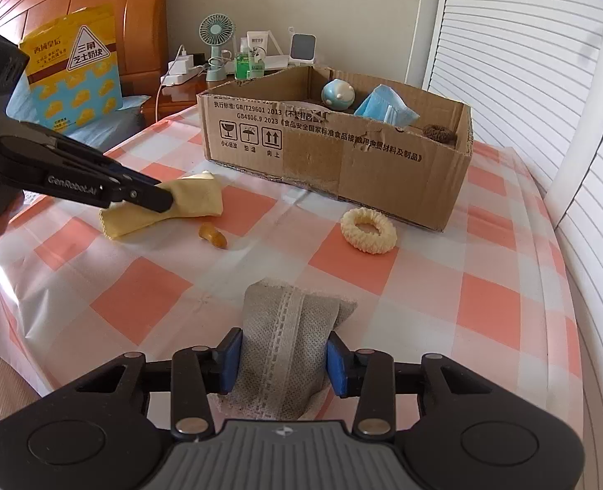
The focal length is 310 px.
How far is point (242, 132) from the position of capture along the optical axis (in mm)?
269

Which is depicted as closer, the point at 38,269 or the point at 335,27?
the point at 38,269

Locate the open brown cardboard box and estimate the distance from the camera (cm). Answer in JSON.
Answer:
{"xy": [336, 147], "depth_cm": 23.7}

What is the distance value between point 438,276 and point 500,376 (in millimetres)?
88

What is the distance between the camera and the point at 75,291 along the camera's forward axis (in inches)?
6.94

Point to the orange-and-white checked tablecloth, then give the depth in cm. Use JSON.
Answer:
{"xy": [137, 312], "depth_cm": 17.1}

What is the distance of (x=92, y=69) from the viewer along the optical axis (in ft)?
1.756

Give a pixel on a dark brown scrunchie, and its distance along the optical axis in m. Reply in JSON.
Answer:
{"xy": [440, 133], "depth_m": 0.365}

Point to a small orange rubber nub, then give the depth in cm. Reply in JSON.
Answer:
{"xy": [213, 235], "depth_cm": 21.9}

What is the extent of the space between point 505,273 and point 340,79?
35.8 cm

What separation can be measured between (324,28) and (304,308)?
3.302 feet

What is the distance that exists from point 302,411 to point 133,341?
106mm

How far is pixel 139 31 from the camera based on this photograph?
2.105ft

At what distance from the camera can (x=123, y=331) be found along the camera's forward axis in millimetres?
160

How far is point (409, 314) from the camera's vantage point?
188mm

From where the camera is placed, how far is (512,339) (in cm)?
17.2

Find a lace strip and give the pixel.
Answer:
(290,341)

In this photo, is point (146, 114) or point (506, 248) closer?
point (506, 248)

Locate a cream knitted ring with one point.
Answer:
(368,230)

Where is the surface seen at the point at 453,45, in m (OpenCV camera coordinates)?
(0.439, -0.574, 0.669)

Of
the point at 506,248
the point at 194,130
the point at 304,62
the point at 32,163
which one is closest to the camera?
the point at 32,163

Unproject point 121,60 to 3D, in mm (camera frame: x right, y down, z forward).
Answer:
(-531, -570, 693)

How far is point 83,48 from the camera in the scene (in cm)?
48.4
